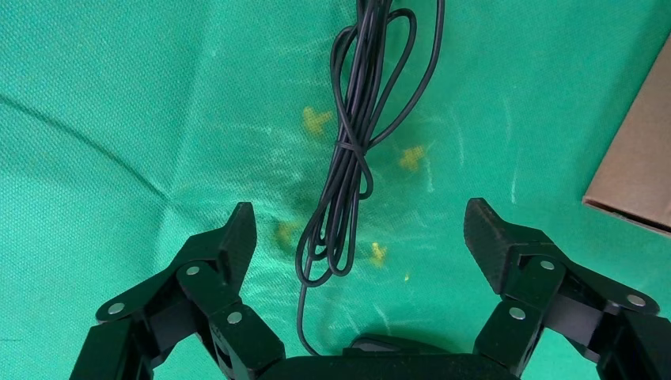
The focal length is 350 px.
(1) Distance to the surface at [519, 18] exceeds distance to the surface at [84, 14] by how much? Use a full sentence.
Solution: Relative to the surface at [84, 14], the surface at [519, 18] is further back by 4.0 centimetres.
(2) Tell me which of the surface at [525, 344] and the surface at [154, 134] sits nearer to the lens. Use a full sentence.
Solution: Of the surface at [154, 134] and the surface at [525, 344], the one nearer the lens is the surface at [525, 344].
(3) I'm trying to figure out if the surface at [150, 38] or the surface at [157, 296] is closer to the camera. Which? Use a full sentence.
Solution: From the camera's viewpoint, the closer of the surface at [150, 38] and the surface at [157, 296] is the surface at [157, 296].
